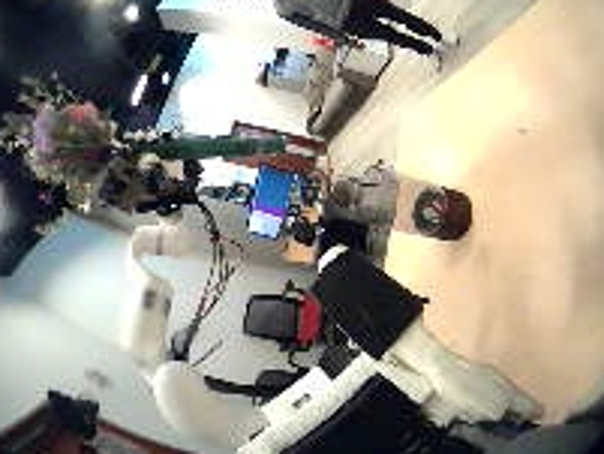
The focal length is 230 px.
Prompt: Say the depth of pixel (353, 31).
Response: Approximately 1260mm.

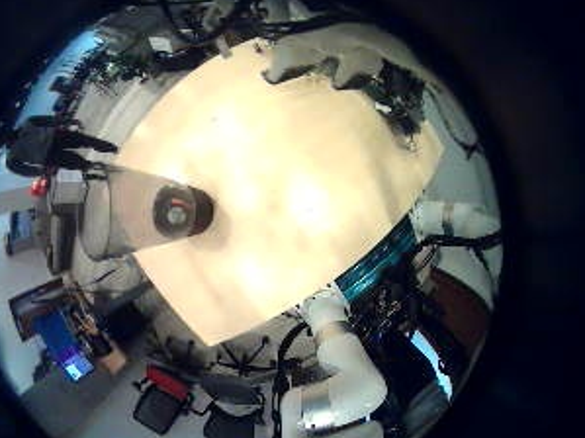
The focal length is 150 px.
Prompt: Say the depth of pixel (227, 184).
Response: Approximately 322mm.

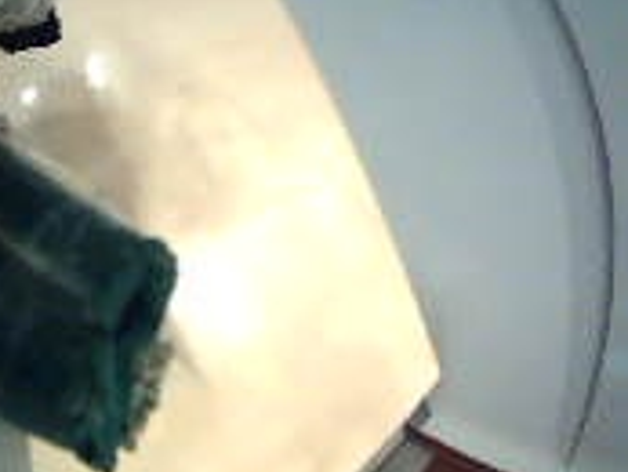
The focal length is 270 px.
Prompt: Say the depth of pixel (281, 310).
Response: Approximately 170mm.

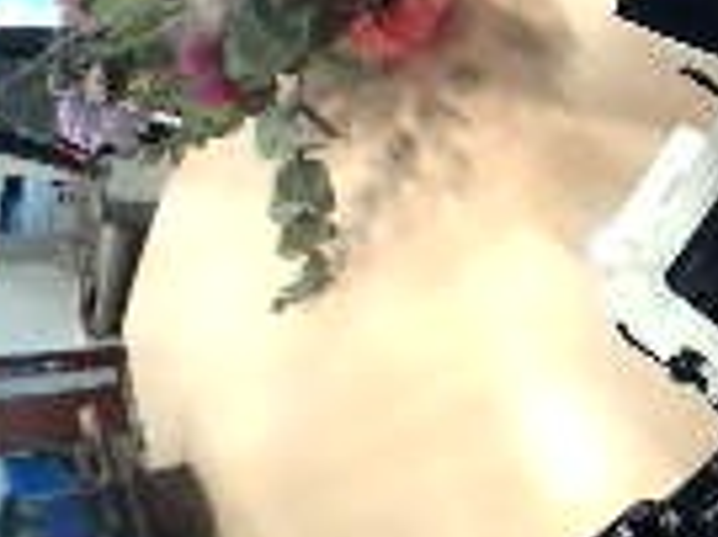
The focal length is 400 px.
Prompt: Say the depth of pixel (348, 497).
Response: Approximately 255mm.

